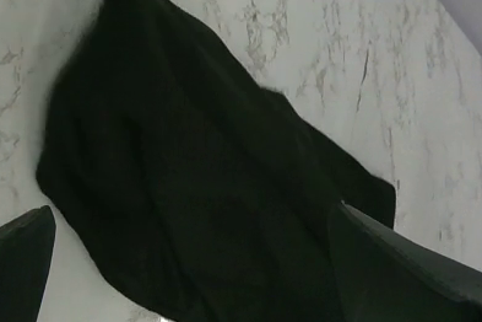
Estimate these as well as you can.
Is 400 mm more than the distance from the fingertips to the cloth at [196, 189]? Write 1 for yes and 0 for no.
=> 1
